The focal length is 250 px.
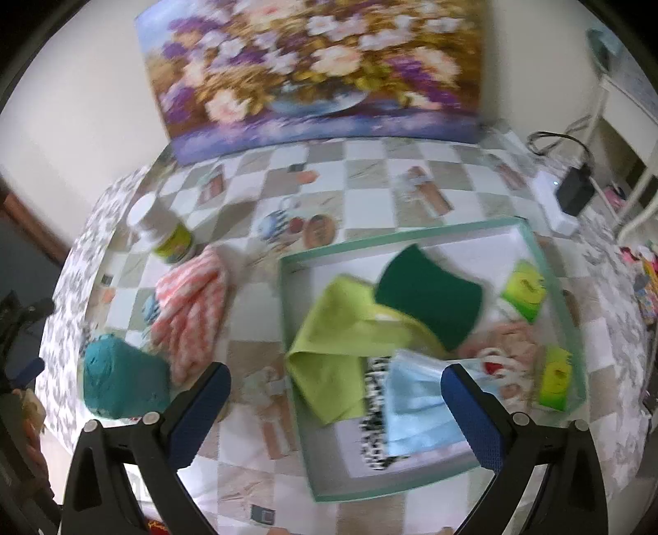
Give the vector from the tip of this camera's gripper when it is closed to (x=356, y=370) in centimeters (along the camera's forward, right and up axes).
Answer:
(7.9, 1.9, -3.2)

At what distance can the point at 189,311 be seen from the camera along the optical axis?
0.243m

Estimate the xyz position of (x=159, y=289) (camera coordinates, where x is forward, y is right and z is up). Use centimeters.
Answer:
(26.1, -21.6, 0.1)

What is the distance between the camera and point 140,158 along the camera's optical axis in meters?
0.456

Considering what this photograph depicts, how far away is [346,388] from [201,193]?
37.4 centimetres

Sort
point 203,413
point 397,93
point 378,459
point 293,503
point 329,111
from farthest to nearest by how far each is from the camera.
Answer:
1. point 329,111
2. point 397,93
3. point 293,503
4. point 378,459
5. point 203,413

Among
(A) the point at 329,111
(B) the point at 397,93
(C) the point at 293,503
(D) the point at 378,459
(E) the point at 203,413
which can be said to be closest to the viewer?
(E) the point at 203,413

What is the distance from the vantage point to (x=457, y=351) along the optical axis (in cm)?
19.2

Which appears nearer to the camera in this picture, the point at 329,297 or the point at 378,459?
the point at 378,459

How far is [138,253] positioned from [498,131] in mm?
710

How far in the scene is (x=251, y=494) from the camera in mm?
173

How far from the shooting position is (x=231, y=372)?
0.761 ft

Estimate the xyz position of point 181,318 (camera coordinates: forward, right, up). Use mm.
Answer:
(237, -164, -30)

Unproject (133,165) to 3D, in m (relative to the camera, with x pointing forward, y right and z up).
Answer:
(0.469, -0.551, 0.345)

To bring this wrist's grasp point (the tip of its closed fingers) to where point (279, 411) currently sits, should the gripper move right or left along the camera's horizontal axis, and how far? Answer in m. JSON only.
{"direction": "left", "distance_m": 0.051}

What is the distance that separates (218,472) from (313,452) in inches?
4.18

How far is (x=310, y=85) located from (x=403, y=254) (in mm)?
317

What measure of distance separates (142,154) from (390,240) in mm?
670

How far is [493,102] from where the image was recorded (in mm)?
332

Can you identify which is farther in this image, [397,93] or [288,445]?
[397,93]

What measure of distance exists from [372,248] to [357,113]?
261 mm

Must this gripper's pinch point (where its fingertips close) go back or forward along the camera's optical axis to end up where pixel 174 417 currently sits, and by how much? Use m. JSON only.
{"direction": "back", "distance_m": 0.065}

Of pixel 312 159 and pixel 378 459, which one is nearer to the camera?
pixel 378 459

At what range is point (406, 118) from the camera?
335mm

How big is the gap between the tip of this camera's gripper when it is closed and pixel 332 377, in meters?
0.086

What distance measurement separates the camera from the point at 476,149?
339mm

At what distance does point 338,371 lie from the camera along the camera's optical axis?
20.9 cm
